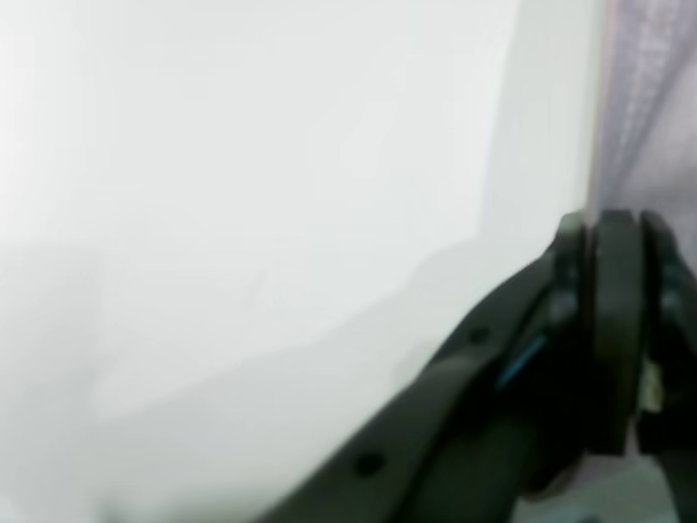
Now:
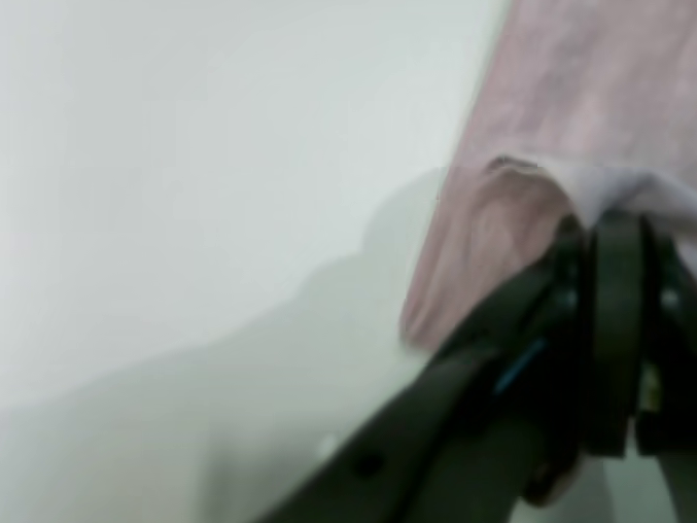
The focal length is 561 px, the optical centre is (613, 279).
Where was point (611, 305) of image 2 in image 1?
moved
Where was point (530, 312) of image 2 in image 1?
on the gripper
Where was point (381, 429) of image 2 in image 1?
on the gripper
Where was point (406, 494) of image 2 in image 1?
on the gripper
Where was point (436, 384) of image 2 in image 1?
on the gripper
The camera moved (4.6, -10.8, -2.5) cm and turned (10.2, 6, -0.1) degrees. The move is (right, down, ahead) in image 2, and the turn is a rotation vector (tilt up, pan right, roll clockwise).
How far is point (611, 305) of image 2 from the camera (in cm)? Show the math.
Match in image 1: it moved, so can't triangulate
Estimated depth ≈ 9.4 cm
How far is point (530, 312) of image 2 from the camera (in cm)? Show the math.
Match in image 1: it moves with the camera, so can't triangulate
Estimated depth ≈ 9.1 cm
